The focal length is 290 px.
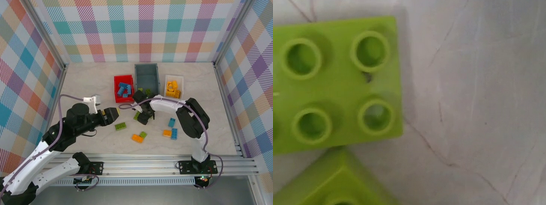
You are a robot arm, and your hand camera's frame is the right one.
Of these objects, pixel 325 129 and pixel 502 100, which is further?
pixel 502 100

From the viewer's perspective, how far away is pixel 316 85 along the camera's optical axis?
71 mm

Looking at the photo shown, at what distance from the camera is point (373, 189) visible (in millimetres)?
76

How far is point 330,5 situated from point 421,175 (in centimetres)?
5.8

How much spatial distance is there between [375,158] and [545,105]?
5.8 cm

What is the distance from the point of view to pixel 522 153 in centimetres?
10.4

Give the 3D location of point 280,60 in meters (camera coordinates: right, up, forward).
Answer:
(-0.031, 0.010, 0.068)

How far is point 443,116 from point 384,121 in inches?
0.92

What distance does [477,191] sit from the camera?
0.337 ft

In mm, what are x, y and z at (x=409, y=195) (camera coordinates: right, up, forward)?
(0, -31, 96)

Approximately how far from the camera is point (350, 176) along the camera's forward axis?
0.069m

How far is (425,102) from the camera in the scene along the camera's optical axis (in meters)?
0.090

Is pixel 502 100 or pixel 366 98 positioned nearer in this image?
pixel 366 98

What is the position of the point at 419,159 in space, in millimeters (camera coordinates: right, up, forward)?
(3, -18, 94)

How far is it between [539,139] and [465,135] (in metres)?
0.028

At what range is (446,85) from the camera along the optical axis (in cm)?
9.1

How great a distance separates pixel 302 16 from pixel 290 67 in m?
0.017

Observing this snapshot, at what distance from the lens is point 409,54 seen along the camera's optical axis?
0.086m

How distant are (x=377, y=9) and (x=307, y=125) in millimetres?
36

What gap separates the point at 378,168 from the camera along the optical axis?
9.1cm
